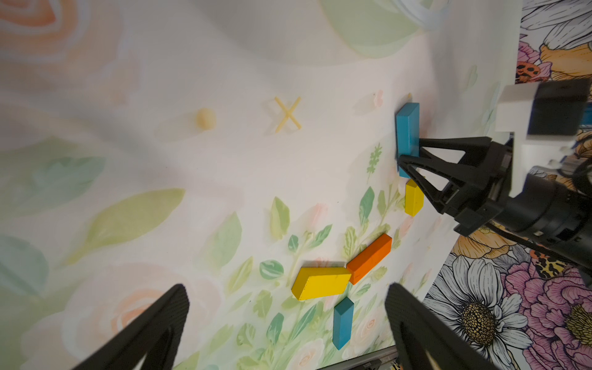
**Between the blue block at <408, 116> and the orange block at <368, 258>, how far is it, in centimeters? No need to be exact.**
18 centimeters

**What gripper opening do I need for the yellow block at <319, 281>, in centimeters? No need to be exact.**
4 centimeters

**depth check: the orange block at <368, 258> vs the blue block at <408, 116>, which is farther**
the orange block

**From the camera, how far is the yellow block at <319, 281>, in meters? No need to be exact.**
0.24 meters

